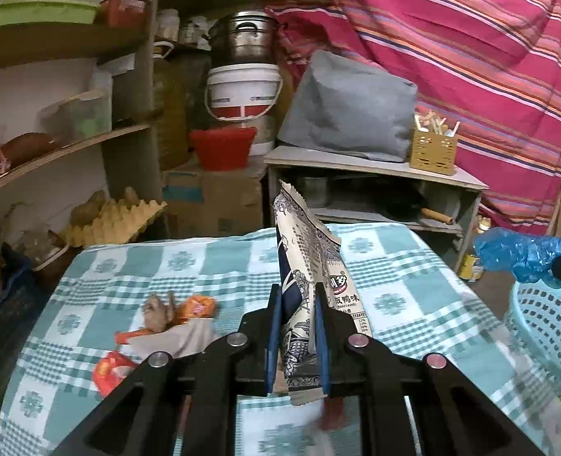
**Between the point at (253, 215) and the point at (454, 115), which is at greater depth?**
It's the point at (454, 115).

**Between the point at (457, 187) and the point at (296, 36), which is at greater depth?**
It's the point at (296, 36).

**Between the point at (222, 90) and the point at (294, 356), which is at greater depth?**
It's the point at (222, 90).

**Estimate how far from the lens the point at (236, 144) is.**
It's roughly 77 centimeters from the lens.

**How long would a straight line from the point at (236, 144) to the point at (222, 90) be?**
Close to 29 centimeters.

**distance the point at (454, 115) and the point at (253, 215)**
Looks like 97 centimeters.

